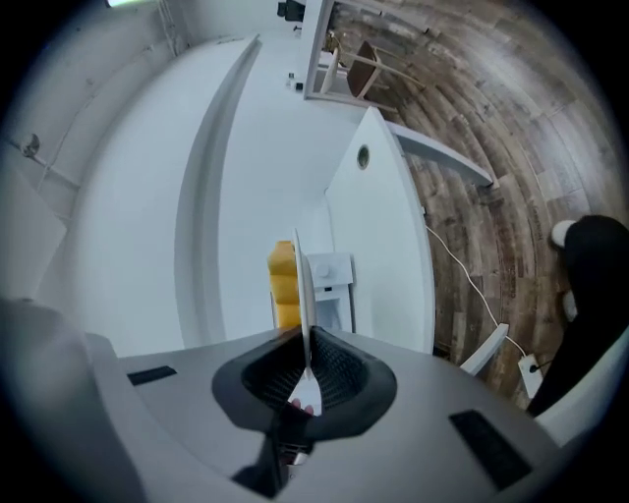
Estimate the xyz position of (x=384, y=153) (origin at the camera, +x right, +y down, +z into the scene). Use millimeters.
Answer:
(142, -197, 251)

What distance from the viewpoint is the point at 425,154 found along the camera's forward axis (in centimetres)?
31.8

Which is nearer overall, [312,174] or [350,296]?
[350,296]

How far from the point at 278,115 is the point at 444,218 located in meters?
1.368

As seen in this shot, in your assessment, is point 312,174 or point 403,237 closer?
point 403,237

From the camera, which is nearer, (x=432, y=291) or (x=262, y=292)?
(x=432, y=291)

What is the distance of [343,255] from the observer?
0.436 metres

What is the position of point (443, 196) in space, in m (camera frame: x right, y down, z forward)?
(0.818, -0.344, 0.732)

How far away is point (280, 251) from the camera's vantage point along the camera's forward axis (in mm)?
109

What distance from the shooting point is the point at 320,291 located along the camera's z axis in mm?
431

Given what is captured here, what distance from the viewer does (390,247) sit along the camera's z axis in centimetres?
27.1

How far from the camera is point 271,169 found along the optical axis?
80.6 cm

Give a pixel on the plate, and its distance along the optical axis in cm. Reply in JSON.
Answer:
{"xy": [303, 280], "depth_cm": 10.4}

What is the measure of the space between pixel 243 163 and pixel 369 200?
836 mm

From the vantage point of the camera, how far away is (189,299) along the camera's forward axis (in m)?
0.586

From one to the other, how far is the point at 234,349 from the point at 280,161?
3.225 ft

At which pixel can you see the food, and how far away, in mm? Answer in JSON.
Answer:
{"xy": [282, 286], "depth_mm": 104}

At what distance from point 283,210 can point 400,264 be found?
677 millimetres

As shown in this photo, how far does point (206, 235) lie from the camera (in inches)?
27.78
